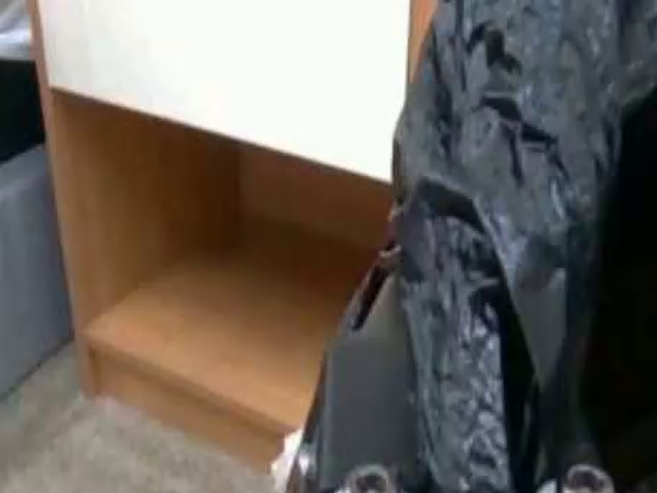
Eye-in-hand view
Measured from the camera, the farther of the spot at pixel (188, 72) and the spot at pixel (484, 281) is the spot at pixel (188, 72).
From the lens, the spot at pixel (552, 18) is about 11.5 cm away.
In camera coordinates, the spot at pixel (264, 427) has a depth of 69.2 cm.
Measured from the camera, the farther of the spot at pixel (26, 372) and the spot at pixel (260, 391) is the spot at pixel (26, 372).
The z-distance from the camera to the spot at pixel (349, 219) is 93.2 cm.
